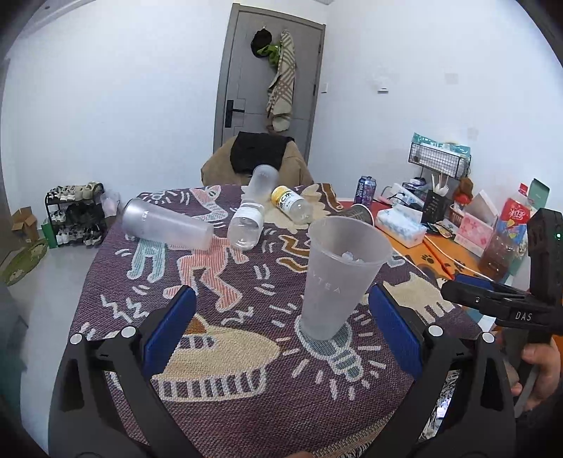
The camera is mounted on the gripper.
the point at 271,141 z distance from camera ... 1101mm
the point at 132,146 z distance from camera ... 1397mm
the point at 166,279 z distance from camera ... 321mm
the point at 228,307 z distance from camera ... 294mm
the point at 300,117 z distance from camera ... 1825mm
